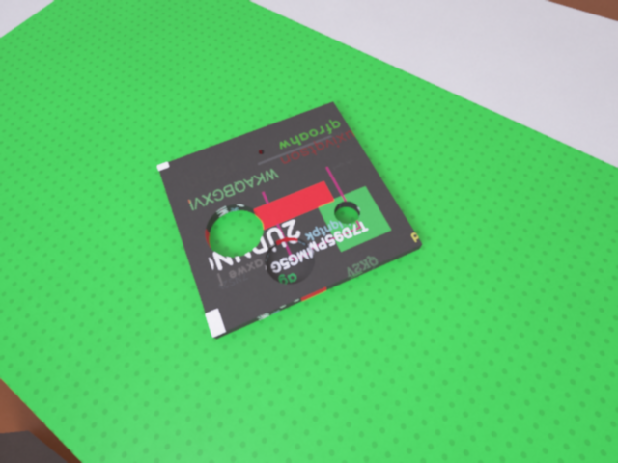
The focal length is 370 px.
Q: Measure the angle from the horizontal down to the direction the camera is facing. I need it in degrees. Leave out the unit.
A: 65
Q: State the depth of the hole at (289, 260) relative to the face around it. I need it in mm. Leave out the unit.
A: 7
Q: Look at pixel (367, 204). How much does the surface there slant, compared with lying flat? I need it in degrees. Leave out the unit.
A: 0
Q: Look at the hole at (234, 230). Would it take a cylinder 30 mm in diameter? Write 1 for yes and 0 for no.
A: 1
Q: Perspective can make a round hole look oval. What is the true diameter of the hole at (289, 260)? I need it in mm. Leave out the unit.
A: 35
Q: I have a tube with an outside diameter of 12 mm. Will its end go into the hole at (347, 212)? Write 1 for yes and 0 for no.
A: 1
